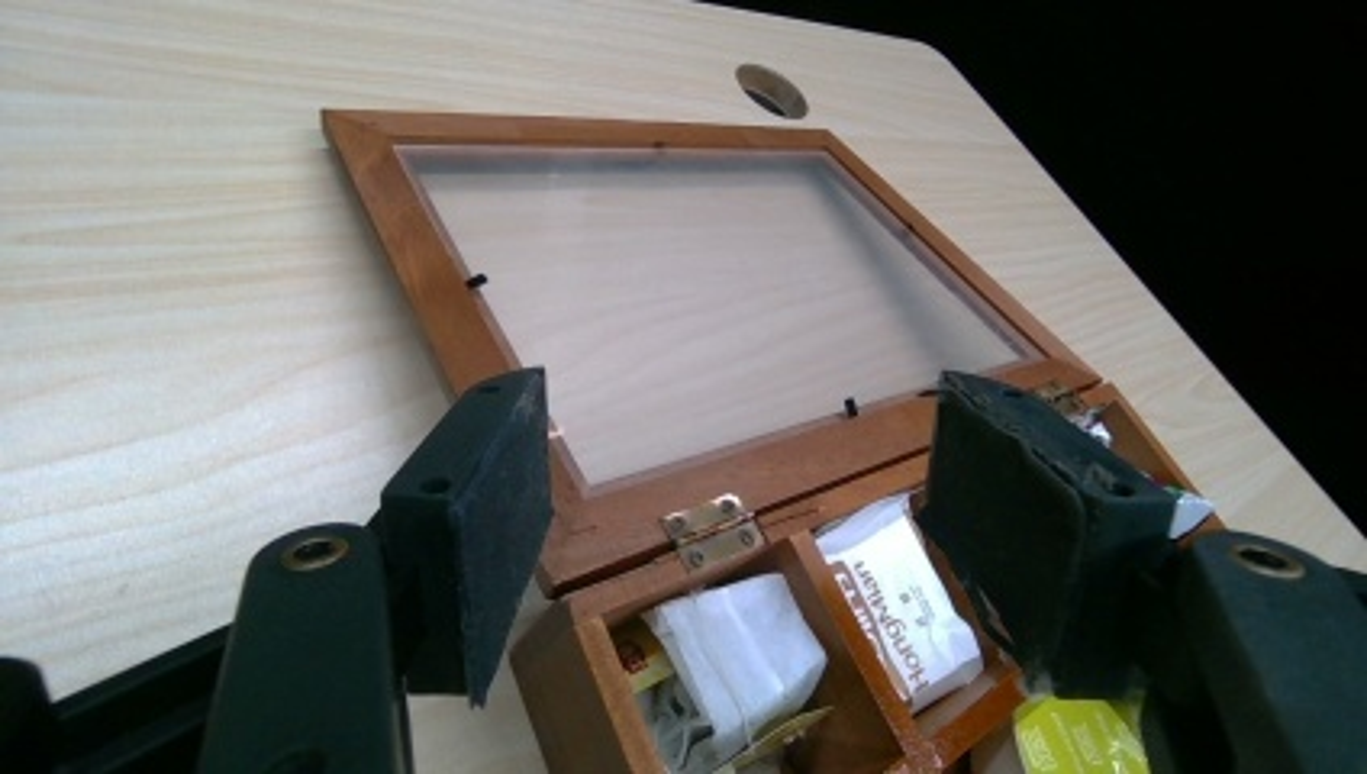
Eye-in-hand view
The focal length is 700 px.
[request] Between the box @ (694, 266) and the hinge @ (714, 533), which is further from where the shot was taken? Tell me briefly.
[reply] Depth comparison of the hinge @ (714, 533) and the box @ (694, 266): the farther is the box.
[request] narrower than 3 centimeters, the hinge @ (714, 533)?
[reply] yes
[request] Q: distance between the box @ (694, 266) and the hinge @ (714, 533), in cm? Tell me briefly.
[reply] The hinge @ (714, 533) lies at a distance from the box @ (694, 266) of about 15.7 centimeters.
